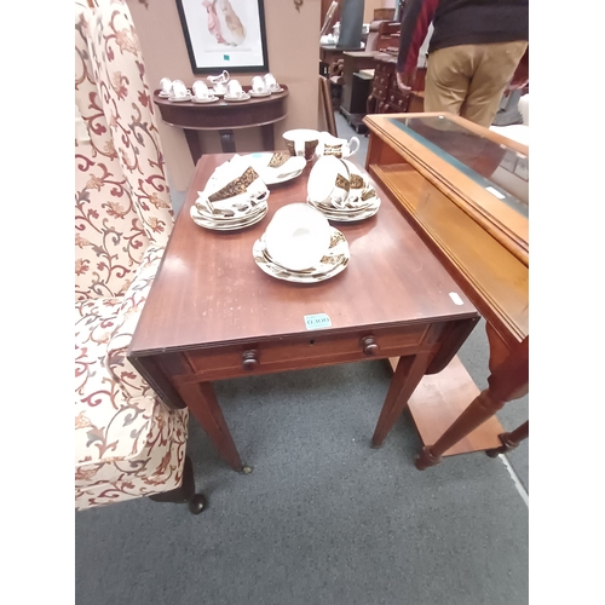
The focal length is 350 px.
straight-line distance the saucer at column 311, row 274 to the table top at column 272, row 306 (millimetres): 88
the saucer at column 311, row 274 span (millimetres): 159
